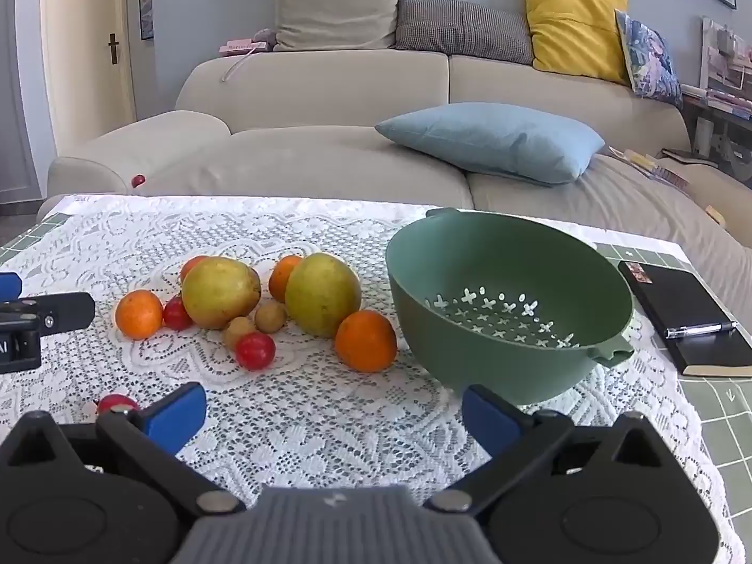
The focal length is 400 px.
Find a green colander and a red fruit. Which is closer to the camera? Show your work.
Green colander: pixel (510, 305), depth ≈ 36.4 cm
Red fruit: pixel (257, 348), depth ≈ 29.9 cm
Compare the depths: 29.9 < 36.4
Closer to the camera: red fruit
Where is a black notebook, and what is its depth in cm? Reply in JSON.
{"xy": [674, 300], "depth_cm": 34.5}
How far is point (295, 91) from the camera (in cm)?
122.9
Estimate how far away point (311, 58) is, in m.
1.21
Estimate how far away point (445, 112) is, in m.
0.78
